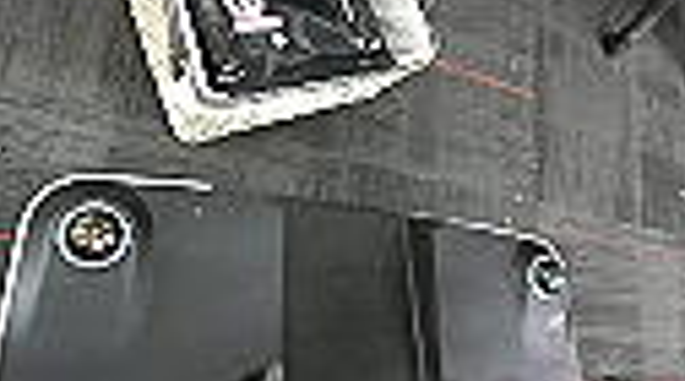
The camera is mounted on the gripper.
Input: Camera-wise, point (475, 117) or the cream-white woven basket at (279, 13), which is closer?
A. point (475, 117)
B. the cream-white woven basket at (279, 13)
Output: B.
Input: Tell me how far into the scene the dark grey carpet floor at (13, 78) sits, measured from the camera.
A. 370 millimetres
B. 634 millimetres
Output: B.
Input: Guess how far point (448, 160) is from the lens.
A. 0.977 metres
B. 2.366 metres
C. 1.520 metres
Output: A.
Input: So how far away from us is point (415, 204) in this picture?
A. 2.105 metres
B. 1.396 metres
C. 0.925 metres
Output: C.
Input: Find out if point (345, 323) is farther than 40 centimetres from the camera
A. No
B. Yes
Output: B.
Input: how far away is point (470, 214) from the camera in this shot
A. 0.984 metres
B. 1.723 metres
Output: A.
